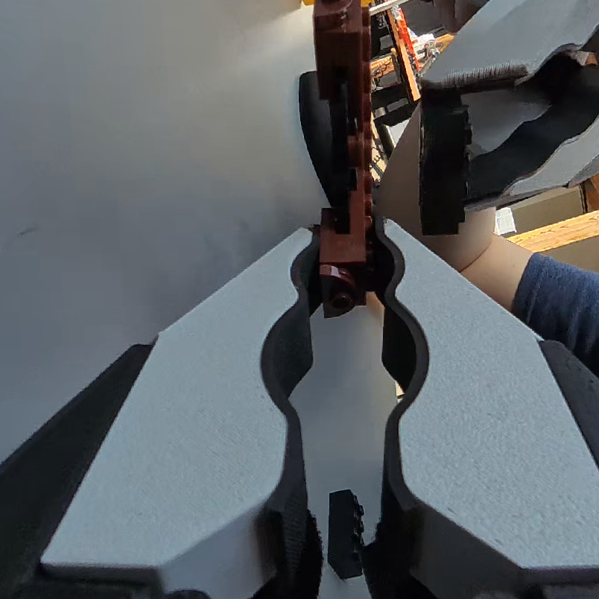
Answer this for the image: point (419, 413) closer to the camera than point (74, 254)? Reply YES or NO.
YES
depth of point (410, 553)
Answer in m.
0.073 m
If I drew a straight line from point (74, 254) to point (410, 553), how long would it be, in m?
0.112 m
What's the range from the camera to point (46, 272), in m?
0.141 m
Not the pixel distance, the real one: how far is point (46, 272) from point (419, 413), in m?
0.096 m
